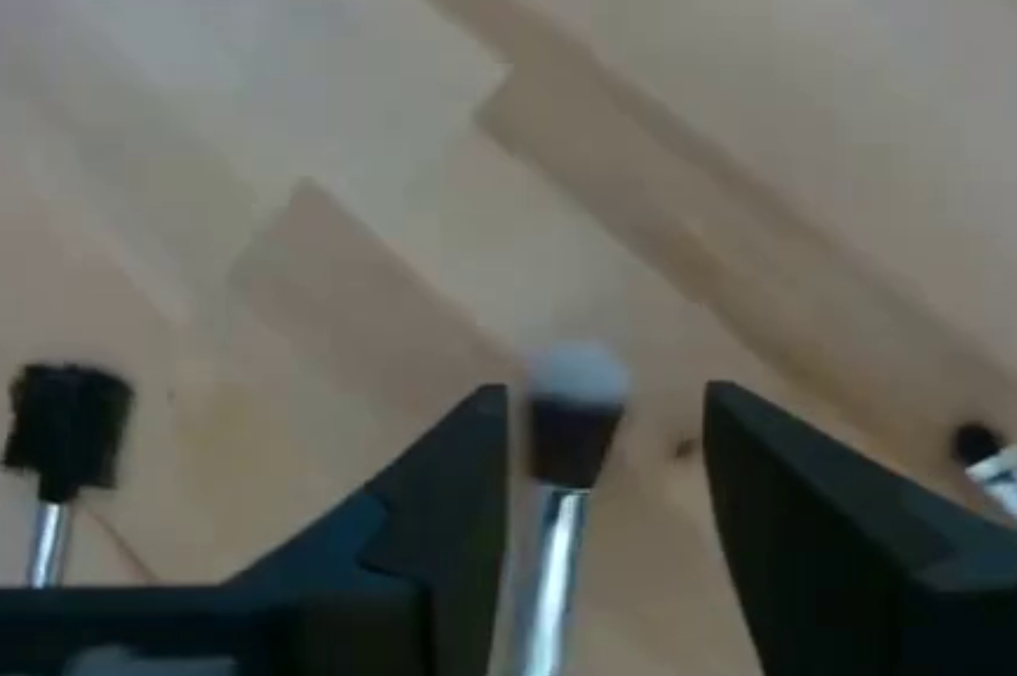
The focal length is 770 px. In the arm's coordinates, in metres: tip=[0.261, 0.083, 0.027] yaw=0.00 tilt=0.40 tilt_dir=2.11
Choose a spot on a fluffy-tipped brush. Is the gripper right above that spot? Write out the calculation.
Fluffy-tipped brush: pixel (557, 491)
Spot straight below the gripper: (646, 385)
Error right in the image ≈ -0.017 m
Error up in the image ≈ -0.021 m
Image right, in the arm's axes = (cos(yaw), sin(yaw)) = (cos(0.00), sin(0.00)) = (1.000, 0.000)
Image up, in the arm's axes = (-sin(yaw), cos(yaw)) = (0.000, 1.000)
Move = error right × image right + error up × image up = -0.017 × (1.000, 0.000) + (-0.021) × (0.000, 1.000) = (-0.017, -0.021) m
Goal = tip + move = (0.261, 0.083) + (-0.017, -0.021) = (0.244, 0.062) m
Distance to move = √((-0.017)² + (-0.021)²) = 0.027 m
Lined up (within 0.02 m)? 0.027 ≥ 0.02, so no
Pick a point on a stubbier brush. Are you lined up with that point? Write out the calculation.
Stubbier brush: pixel (55, 458)
Spot straight below the gripper: (646, 385)
Error right in the image ≈ -0.127 m
Error up in the image ≈ -0.019 m
Image right, in the arm's axes = (cos(yaw), sin(yaw)) = (cos(0.00), sin(0.00)) = (1.000, 0.000)
Image up, in the arm's axes = (-sin(yaw), cos(yaw)) = (0.000, 1.000)
Move = error right × image right + error up × image up = -0.127 × (1.000, 0.000) + (-0.019) × (0.000, 1.000) = (-0.127, -0.019) m
Goal = tip + move = (0.261, 0.083) + (-0.127, -0.019) = (0.134, 0.064) m
Distance to move = √((-0.127)² + (-0.019)²) = 0.128 m
Lined up (within 0.02 m)? 0.128 ≥ 0.02, so no
